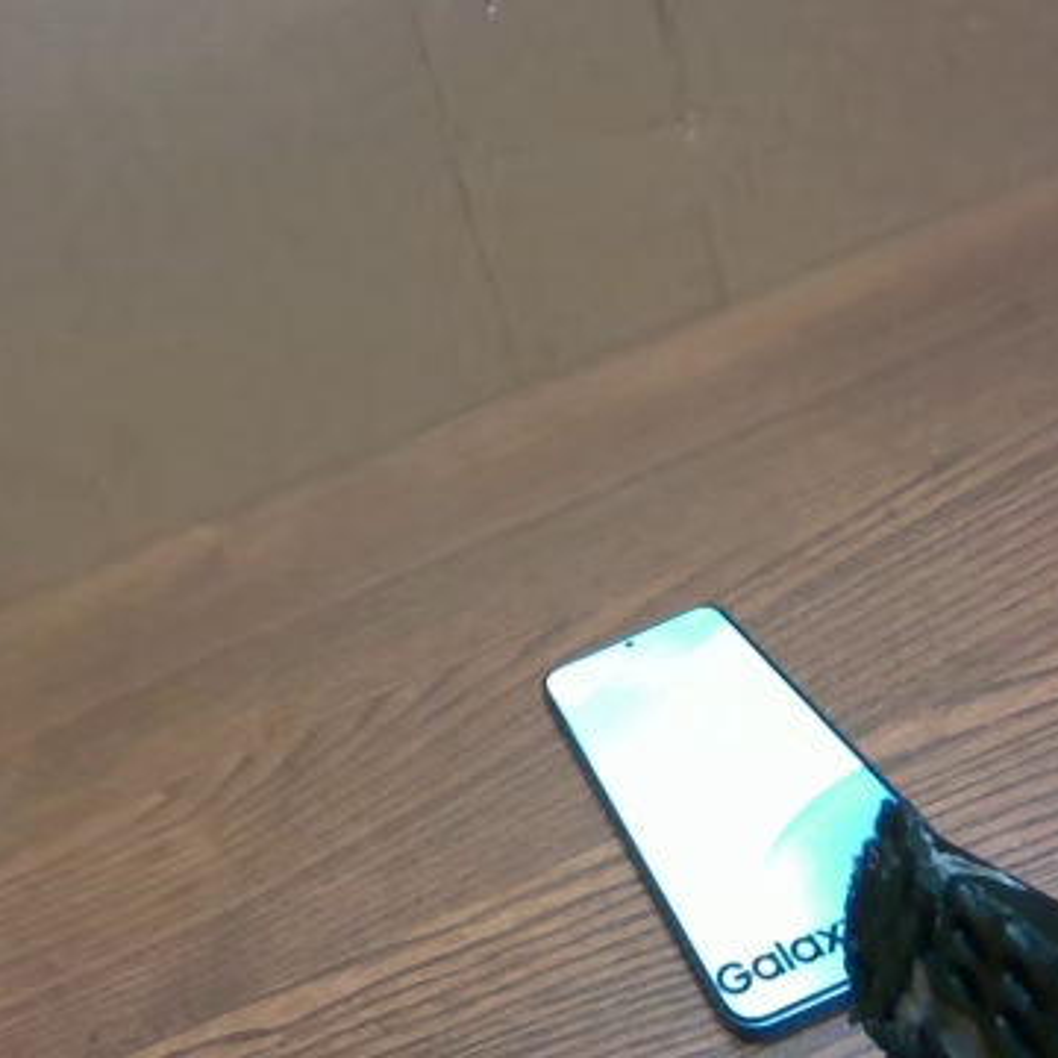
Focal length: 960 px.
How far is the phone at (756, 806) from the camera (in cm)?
29.6
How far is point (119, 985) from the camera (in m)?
0.323
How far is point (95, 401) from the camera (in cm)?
59.1
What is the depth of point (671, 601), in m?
0.397
